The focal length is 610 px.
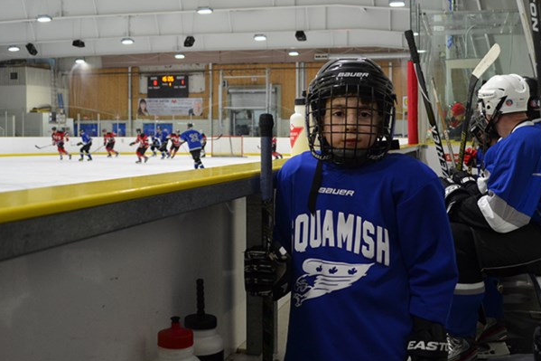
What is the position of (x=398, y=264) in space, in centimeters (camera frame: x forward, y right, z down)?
(140, 29, 19)

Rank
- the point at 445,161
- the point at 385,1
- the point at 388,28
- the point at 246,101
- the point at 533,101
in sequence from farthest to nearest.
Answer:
the point at 246,101 → the point at 388,28 → the point at 385,1 → the point at 445,161 → the point at 533,101

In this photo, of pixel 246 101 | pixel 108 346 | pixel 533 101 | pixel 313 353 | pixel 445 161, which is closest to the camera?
pixel 108 346

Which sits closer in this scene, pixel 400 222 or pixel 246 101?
pixel 400 222

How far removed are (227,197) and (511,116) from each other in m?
1.82

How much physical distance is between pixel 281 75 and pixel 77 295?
21687mm

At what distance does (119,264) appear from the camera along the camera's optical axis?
1213mm

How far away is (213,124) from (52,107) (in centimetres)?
835

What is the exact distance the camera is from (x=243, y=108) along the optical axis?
64.3 ft

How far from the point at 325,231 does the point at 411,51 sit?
7.99 feet

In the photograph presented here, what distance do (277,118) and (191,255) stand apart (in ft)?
56.9

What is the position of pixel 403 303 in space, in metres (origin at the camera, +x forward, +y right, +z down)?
(1.39, 0.30, 0.27)

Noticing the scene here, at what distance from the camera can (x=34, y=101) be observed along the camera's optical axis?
2296cm

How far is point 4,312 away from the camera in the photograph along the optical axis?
3.00ft

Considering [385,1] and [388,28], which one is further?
[388,28]

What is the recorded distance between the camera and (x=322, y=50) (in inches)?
861

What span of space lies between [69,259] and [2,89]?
24.0m

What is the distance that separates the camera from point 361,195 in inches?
55.5

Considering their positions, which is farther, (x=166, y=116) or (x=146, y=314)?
(x=166, y=116)

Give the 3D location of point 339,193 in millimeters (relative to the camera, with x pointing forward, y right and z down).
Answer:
(1431, 160, 29)

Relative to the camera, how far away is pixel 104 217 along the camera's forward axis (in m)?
0.96

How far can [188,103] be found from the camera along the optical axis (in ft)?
74.5

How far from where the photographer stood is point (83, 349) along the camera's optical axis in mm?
1116
